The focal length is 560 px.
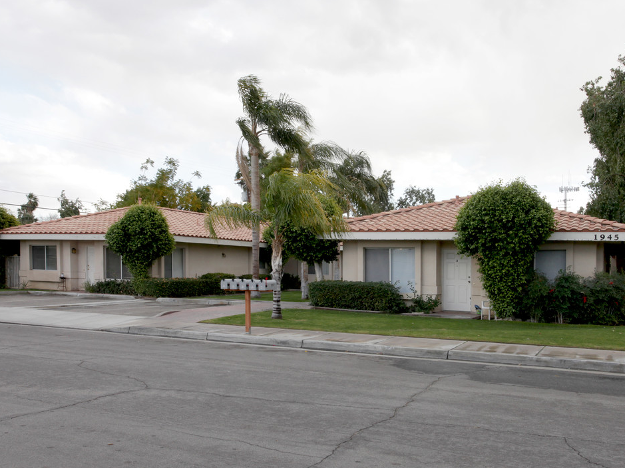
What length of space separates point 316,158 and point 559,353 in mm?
18705

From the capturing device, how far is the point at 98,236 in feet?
82.9

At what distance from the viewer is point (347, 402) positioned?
7.14 m

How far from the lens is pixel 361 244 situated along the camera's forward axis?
64.7 feet

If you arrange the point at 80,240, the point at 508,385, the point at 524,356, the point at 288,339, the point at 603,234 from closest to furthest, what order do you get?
the point at 508,385 < the point at 524,356 < the point at 288,339 < the point at 603,234 < the point at 80,240

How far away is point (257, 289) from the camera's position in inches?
502

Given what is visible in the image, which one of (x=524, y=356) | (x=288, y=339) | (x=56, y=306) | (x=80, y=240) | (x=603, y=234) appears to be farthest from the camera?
(x=80, y=240)

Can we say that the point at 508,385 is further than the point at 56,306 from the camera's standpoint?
No

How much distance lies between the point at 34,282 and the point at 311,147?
15335 millimetres

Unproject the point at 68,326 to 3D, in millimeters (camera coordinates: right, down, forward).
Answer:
(-6529, 2481, 15053)

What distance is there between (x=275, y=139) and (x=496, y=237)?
34.6 ft

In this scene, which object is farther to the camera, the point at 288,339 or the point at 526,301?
the point at 526,301

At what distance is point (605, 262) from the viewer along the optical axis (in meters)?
18.9

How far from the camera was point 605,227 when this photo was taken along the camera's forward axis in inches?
633

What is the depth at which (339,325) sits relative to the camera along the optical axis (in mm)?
14465

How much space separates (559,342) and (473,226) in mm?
5426

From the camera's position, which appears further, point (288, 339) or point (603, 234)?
point (603, 234)

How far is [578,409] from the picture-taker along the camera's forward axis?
6.88m

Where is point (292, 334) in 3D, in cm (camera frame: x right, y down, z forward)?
(-46, 231, 1287)

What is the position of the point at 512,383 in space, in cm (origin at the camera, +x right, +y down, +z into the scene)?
(301, 225, 845)

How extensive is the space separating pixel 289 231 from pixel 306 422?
14.2 meters

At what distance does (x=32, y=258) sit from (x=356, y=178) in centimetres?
1732

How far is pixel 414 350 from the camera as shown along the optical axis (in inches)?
431
